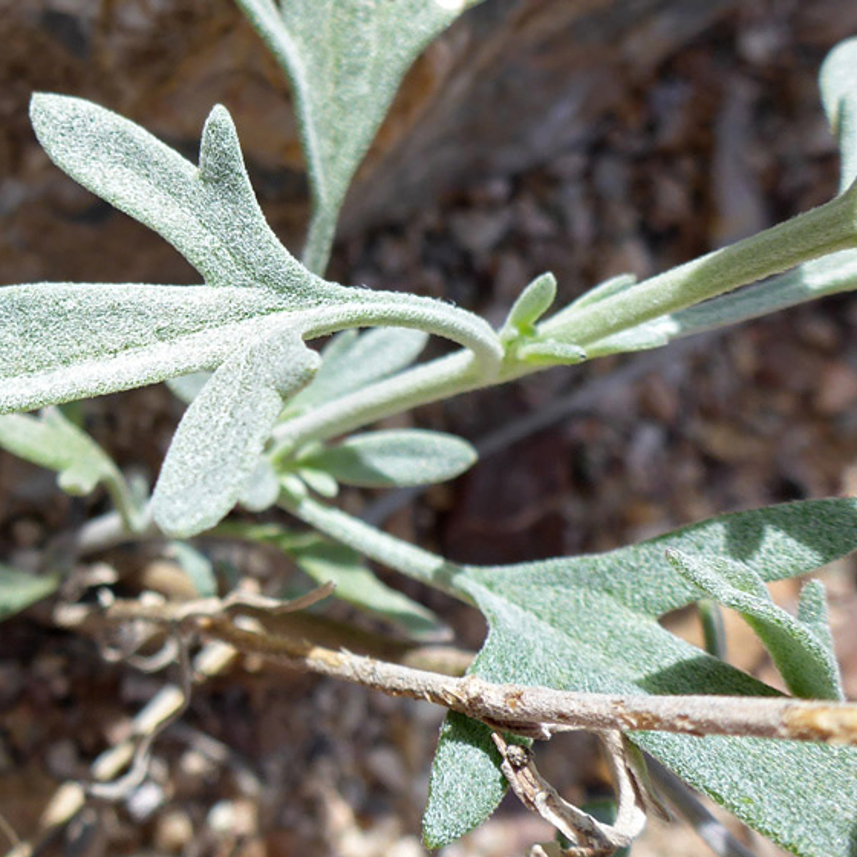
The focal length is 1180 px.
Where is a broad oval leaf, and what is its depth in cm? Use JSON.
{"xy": [227, 433], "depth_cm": 7.5}
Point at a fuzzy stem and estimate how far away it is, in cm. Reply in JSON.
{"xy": [709, 277], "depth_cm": 8.3}
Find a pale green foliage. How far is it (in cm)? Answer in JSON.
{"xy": [63, 316], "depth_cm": 7.6}
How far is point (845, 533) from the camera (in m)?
0.08
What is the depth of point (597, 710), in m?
0.07
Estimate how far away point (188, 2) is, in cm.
11.6
